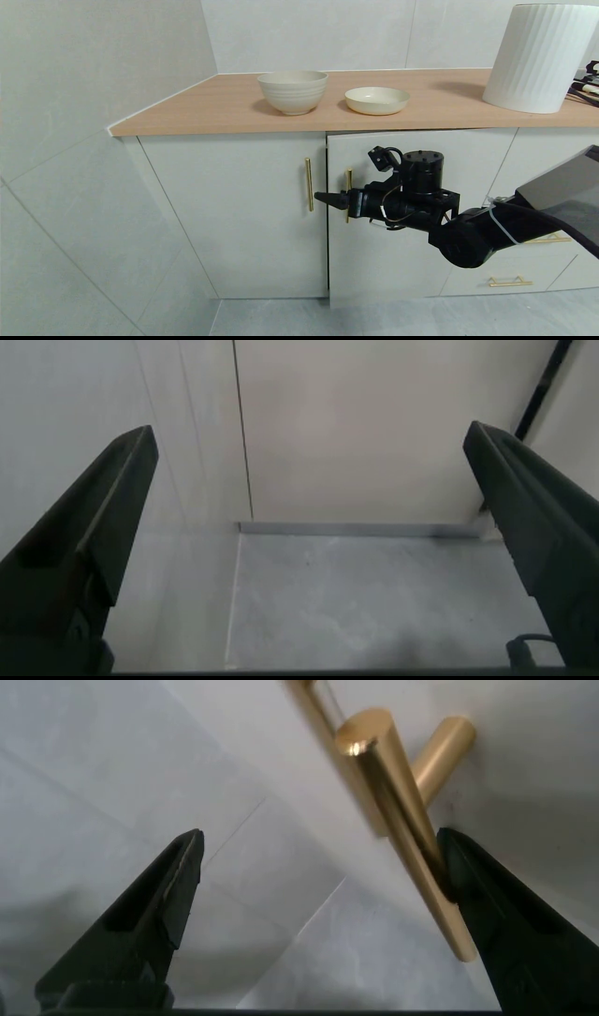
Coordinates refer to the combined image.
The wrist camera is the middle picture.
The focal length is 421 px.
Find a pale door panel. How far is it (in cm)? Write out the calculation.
Location: (388, 373)
Edge pixels: (240, 371), (541, 371)
Size in the image = 541 - 240 = 301 px
Physical size ~ 38.1 cm
Depth = focal length * physical size / size in the image = 421 * 38.1 / 301 = 53.3 cm
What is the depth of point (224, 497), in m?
0.621
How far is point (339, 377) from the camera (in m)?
0.529
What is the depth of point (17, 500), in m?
0.162
